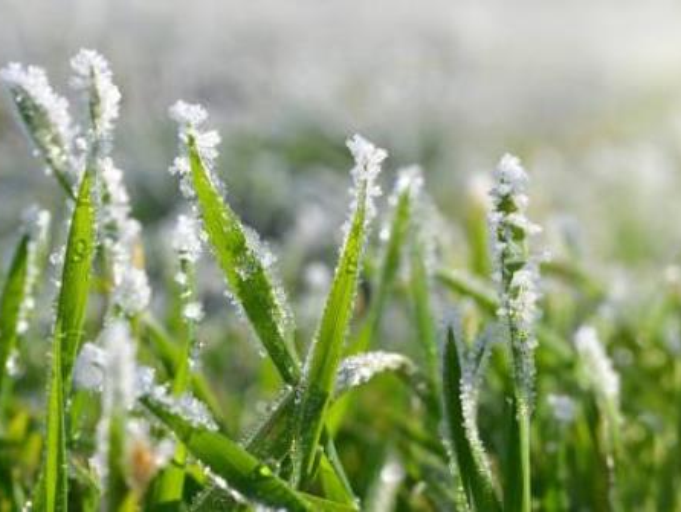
How far away does the green grass blade at <336, 307> sit from the point where this was shot? Roughly is fine.
Roughly 0.27 m

